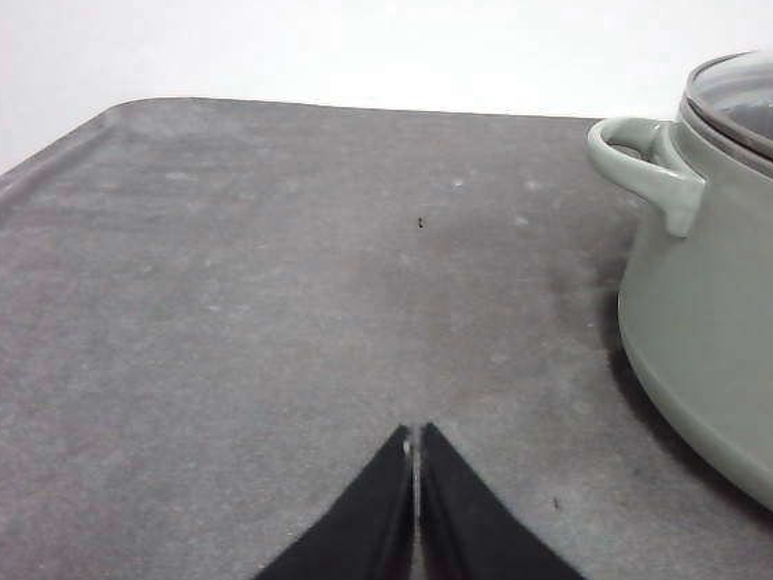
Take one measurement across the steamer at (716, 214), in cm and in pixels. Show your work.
Real size ≈ 19.5 cm
Edges: (716, 59), (716, 469)
Size in the image = 469 - 59 = 410 px
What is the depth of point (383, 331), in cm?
35.9
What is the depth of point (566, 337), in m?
0.358
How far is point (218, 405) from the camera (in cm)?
30.2
